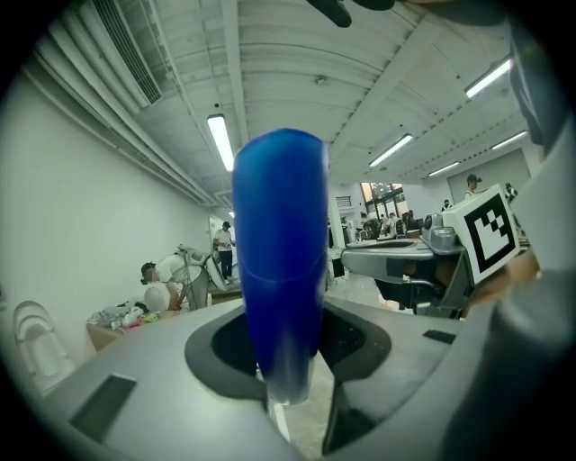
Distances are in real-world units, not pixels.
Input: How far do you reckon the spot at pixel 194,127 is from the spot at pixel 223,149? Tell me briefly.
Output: The distance is about 57 centimetres.
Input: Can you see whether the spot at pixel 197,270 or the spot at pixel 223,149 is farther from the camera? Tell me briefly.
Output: Probably the spot at pixel 223,149.
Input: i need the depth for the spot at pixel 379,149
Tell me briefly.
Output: Around 265 centimetres.
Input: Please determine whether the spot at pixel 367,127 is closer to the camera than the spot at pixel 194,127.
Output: No
